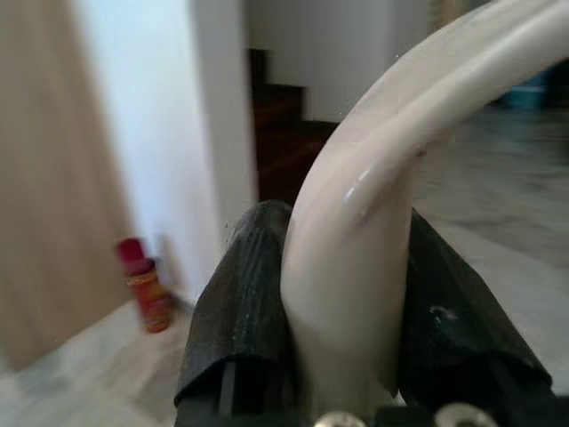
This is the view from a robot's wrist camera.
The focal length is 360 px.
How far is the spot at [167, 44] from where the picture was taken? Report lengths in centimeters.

about 77.4 centimeters

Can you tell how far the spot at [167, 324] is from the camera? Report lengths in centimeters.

about 114.6 centimeters

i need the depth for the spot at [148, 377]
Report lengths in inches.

about 38.7 inches

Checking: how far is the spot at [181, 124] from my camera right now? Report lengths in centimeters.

about 83.3 centimeters

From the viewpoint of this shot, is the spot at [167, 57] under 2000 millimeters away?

yes

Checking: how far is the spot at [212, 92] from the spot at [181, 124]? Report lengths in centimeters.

about 11.3 centimeters

